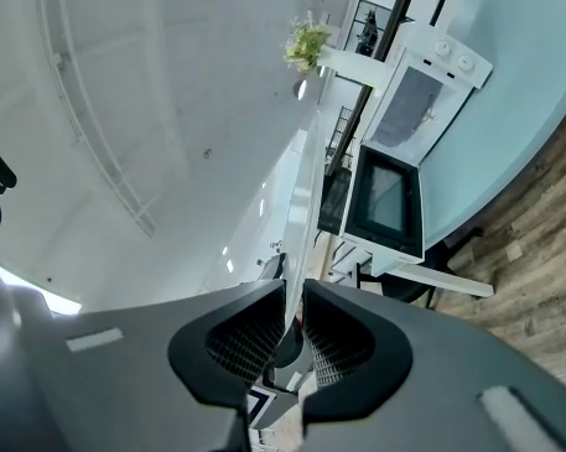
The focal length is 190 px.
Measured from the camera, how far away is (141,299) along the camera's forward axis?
8.692ft

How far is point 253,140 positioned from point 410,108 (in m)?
4.526

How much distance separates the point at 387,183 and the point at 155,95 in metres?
3.117

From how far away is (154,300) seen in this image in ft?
8.903

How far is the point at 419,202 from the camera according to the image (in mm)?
481

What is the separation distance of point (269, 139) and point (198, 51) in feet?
9.436

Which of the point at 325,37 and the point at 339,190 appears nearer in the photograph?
the point at 325,37

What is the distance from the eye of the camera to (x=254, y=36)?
8.401 ft

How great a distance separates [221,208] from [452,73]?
381.4 cm

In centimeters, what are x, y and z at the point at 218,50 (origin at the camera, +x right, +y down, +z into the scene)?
(-118.0, -291.5, 227.1)

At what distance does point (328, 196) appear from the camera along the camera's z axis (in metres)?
1.234

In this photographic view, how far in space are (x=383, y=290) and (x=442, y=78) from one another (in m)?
1.120

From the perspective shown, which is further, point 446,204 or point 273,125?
point 273,125

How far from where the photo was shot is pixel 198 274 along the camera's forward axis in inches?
122.16

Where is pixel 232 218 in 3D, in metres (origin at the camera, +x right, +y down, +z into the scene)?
(-1.011, -0.134, 3.707)

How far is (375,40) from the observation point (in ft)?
12.060

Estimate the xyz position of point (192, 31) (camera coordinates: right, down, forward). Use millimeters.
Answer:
(-1414, -2730, 1709)

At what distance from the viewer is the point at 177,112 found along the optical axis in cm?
250.1

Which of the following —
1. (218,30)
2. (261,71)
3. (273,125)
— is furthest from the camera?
(273,125)

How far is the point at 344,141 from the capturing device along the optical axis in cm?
123.4

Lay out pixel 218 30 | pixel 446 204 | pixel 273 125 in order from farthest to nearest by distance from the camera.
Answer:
pixel 273 125, pixel 218 30, pixel 446 204

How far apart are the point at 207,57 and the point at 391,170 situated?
136.03 inches

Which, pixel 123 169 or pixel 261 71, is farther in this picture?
pixel 261 71
